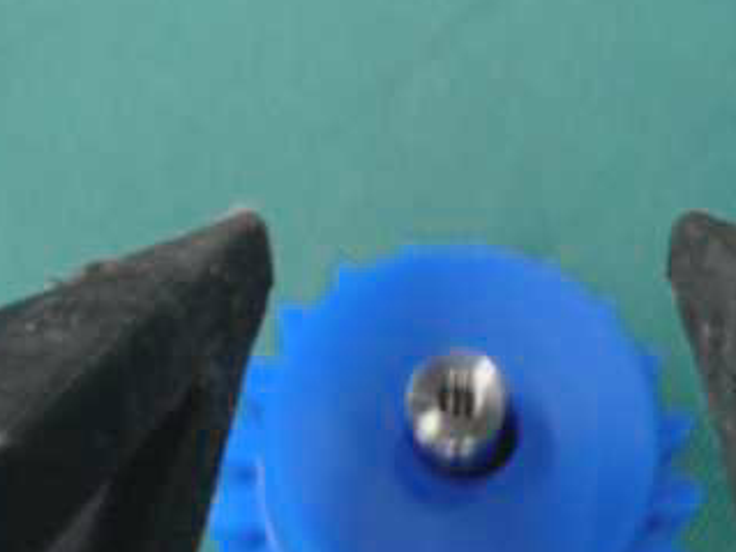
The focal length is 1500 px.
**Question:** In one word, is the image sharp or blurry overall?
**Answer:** Blurry

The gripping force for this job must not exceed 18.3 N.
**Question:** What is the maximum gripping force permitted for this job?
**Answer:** 18.3 N

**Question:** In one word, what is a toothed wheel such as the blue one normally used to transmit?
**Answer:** Torque

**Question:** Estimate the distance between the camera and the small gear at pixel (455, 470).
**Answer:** It's 7.2 inches away.

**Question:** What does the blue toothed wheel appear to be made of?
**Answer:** It appears to be made of plastic.

